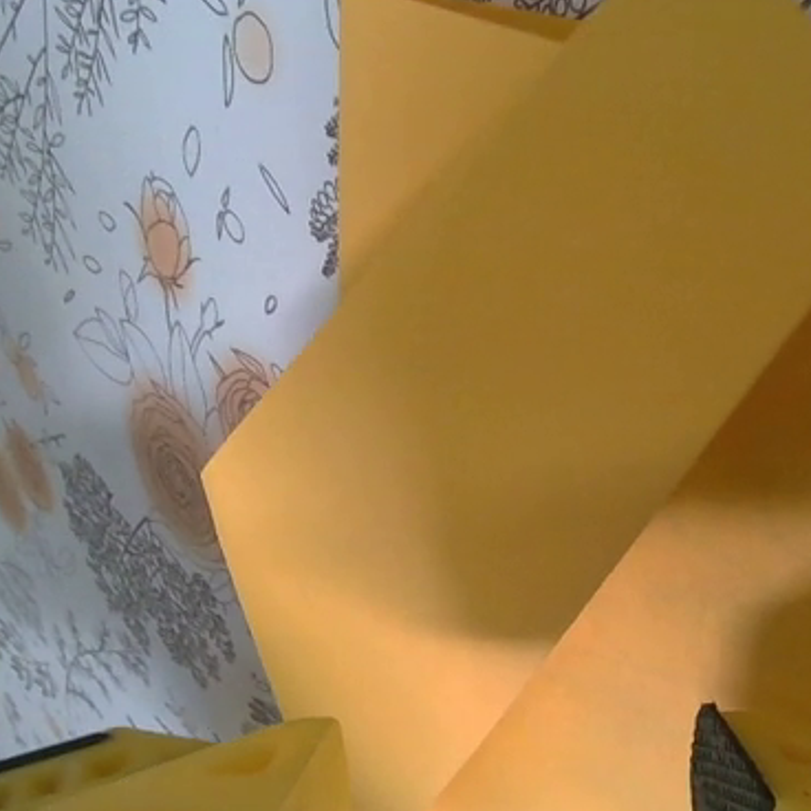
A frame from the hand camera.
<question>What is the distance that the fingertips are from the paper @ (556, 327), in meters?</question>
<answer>0.047</answer>
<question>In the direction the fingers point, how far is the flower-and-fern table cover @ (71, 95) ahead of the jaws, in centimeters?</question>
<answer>9.8</answer>
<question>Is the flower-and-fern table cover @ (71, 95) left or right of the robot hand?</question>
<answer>left</answer>
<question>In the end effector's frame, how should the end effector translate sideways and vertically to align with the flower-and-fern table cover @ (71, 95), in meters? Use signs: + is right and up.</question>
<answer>(-0.082, 0.060)</answer>
